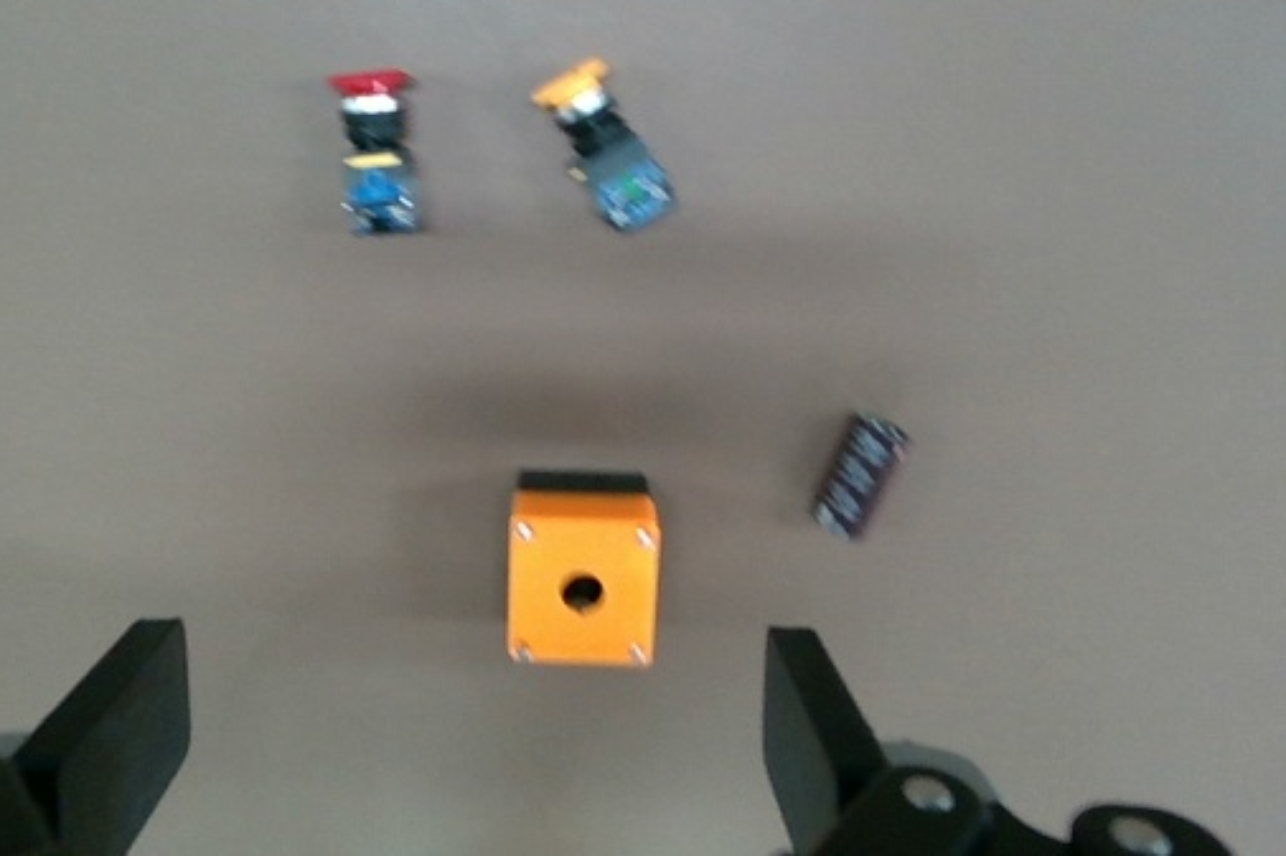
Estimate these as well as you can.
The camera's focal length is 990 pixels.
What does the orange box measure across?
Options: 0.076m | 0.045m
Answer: 0.076m
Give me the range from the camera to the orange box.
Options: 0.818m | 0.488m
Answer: 0.488m
